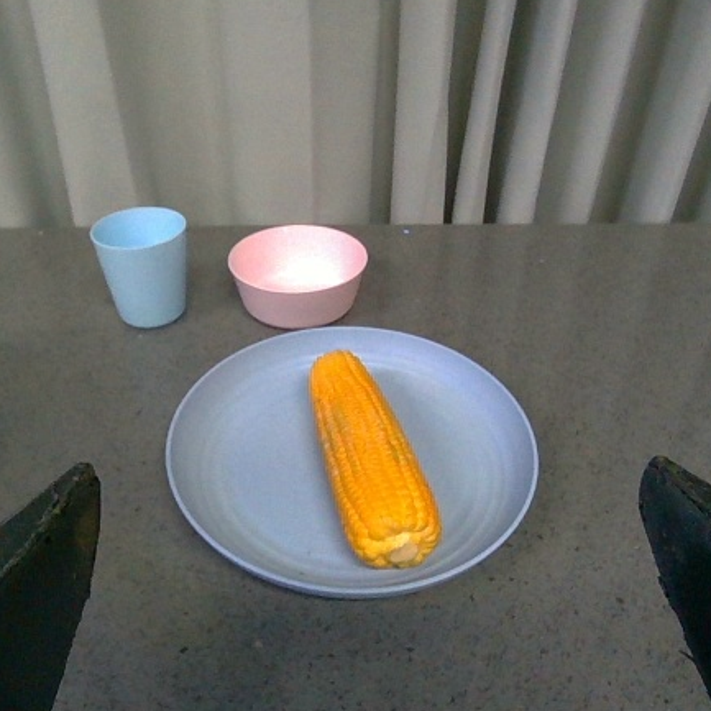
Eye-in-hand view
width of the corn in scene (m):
0.048
